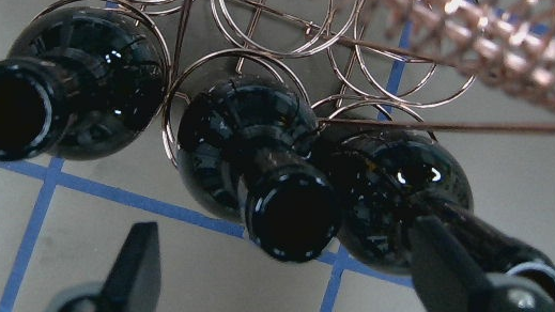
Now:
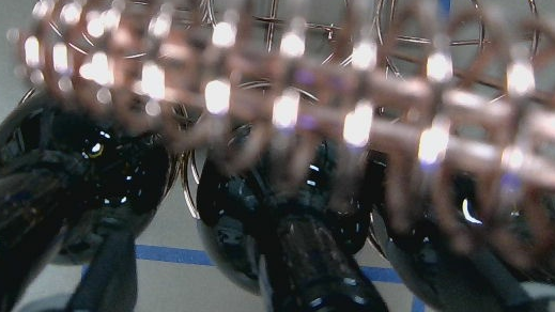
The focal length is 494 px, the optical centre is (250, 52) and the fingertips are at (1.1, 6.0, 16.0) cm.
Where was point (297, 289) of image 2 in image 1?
[268, 172]
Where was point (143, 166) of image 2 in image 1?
[143, 89]
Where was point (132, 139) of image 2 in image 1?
[140, 63]
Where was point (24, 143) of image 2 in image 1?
[44, 45]
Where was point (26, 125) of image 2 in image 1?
[46, 34]
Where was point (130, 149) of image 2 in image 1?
[136, 71]
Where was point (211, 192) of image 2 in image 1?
[193, 125]
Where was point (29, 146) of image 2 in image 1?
[50, 46]
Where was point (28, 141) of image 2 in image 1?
[48, 44]
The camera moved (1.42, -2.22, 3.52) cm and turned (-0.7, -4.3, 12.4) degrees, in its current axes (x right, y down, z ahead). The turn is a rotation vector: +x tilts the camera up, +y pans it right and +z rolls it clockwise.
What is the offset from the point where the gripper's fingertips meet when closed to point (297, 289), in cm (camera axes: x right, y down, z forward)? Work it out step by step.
Match in image 1: (268, 172)
Lens distortion: small
Without the rotation = (268, 172) rotated by (0.7, 4.3, -12.4) degrees = (330, 156)
Disparity in y = 156 - 289 = -133 px
Pixels from centre = 156 - 52 = 104 px
Depth = (focal length * move down - pixels from centre * move ahead) / disparity = (494 * (-2.22) - 104 * 3.52) / (-133) = (-1096.68 - 366.08) / (-133) = -1462.76 / (-133) = 11.0 cm
Right of the camera = (x - centre x) * depth / focal length = (297 - 250) * 11.0 / 494 = 1.0 cm
Down from the camera = (y - centre y) * depth / focal length = (289 - 52) * 11.0 / 494 = 5.3 cm
Offset = (right, down, depth) - fingertips = (1.0, 5.3, 11.0) - (1.1, 6.0, 16.0) = (-0.1, -0.7, -5.0) cm
Between the fingers? maybe
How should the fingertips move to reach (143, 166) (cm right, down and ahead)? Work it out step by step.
Match in image 1: (143, 89)
Lens distortion: small
Without the rotation = (143, 89) rotated by (0.7, 4.3, -12.4) degrees = (191, 100)
Disparity in y = 100 - 166 = -66 px
Pixels from centre = 100 - 52 = 48 px
Depth = (focal length * move down - pixels from centre * move ahead) / disparity = (494 * (-2.22) - 48 * 3.52) / (-66) = (-1096.68 - 168.96) / (-66) = -1265.64 / (-66) = 19.2 cm
Right of the camera = (x - centre x) * depth / focal length = (143 - 250) * 19.2 / 494 = -4.2 cm
Down from the camera = (y - centre y) * depth / focal length = (166 - 52) * 19.2 / 494 = 4.4 cm
Offset = (right, down, depth) - fingertips = (-4.2, 4.4, 19.2) - (1.1, 6.0, 16.0) = (-5.3, -1.6, 3.2) cm
Between the fingers? no
